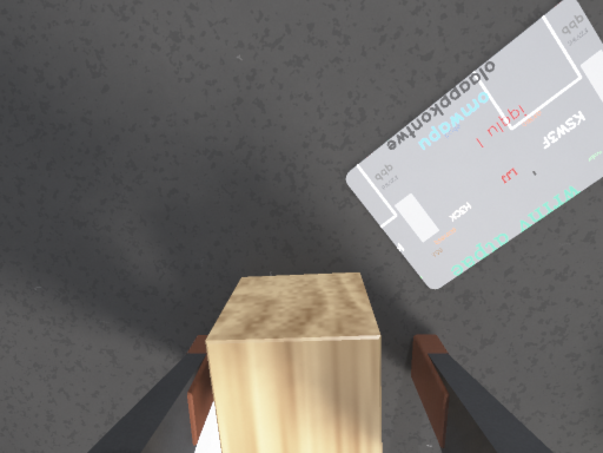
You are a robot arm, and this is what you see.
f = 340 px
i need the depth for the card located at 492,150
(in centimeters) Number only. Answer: 11
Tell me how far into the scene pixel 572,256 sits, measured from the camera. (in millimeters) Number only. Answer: 120
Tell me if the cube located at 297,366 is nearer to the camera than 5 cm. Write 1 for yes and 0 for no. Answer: 0
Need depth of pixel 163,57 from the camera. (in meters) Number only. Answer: 0.11
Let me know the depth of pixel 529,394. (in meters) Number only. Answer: 0.13
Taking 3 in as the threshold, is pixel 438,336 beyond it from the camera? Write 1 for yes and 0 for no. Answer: 1
